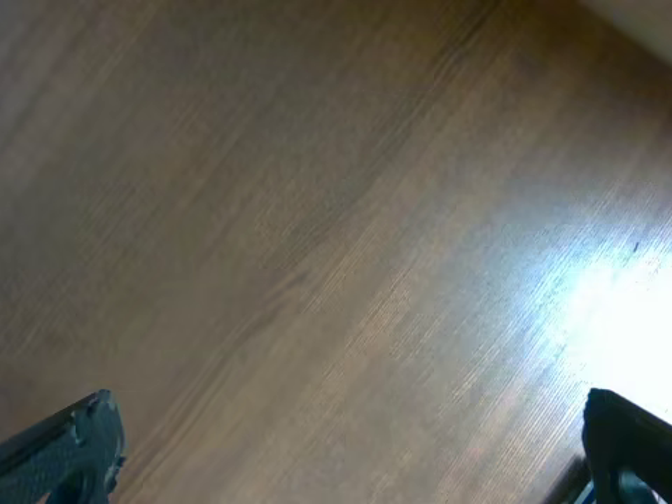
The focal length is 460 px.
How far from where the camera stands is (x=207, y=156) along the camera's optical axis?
0.444 metres

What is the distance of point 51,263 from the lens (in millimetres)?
445

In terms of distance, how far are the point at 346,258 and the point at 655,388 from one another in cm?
31.7

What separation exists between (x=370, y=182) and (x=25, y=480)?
1.282 feet

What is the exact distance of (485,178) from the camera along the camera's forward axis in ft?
1.427

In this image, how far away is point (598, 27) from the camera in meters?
0.437

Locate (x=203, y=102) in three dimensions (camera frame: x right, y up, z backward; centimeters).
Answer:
(-13.0, 14.7, -44.7)

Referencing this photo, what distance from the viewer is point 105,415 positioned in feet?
0.300

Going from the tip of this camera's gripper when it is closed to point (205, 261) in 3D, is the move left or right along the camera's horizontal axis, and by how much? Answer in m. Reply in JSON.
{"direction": "left", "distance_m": 0.127}

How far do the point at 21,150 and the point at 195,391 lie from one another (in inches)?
11.62

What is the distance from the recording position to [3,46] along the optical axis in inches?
17.97

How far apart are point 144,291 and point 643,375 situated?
48.3 cm

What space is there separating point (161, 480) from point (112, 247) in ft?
0.754

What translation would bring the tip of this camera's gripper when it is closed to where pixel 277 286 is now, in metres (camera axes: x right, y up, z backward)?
(-0.056, 0.002, -0.343)

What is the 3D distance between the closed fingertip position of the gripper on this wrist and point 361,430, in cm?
36.2

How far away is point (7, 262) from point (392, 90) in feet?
1.359

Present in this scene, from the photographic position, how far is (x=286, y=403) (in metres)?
0.433

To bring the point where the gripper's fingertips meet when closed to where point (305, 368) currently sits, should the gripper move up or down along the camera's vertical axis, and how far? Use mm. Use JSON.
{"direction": "down", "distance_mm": 77}

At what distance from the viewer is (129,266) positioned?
1.453 feet

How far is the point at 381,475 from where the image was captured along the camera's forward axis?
16.86 inches

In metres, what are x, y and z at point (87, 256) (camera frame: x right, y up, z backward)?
(-0.243, -0.005, -0.444)

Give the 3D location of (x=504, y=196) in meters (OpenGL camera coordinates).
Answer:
(0.162, 0.053, -0.434)
